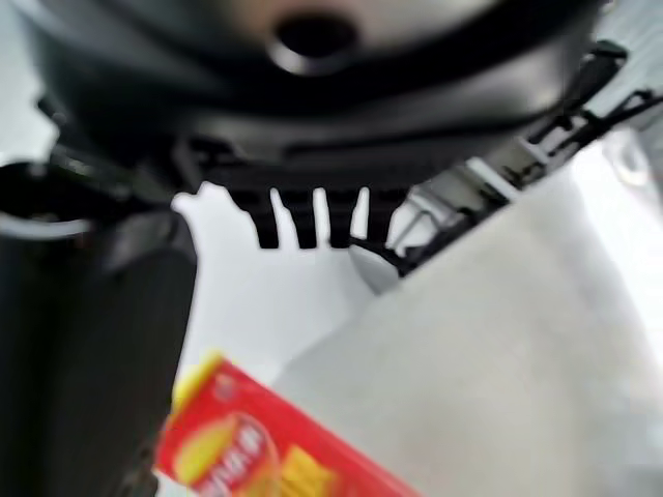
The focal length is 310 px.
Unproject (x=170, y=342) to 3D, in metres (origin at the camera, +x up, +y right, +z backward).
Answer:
(-0.019, -0.037, -0.073)

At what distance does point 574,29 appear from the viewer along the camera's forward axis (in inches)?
2.16

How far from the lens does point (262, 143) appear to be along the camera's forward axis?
2.56 inches

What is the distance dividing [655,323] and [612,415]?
2.86 inches

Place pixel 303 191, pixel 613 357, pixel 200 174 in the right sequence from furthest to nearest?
pixel 613 357 > pixel 303 191 > pixel 200 174

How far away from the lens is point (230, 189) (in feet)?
0.321

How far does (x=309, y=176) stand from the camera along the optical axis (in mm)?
83

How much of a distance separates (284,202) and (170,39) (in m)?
0.070

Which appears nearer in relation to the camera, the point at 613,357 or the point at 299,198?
the point at 299,198

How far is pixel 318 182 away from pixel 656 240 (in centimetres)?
31.0

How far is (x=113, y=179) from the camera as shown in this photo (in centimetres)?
6.3

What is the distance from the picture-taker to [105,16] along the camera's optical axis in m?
0.051

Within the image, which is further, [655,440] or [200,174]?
[655,440]

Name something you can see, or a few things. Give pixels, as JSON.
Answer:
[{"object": "red can", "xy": [259, 445]}]

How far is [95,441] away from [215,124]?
0.222 feet

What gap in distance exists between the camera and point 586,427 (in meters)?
0.207

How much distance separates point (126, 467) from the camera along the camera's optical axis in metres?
0.079

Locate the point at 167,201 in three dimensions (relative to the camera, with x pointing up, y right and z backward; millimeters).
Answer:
(13, -36, -70)
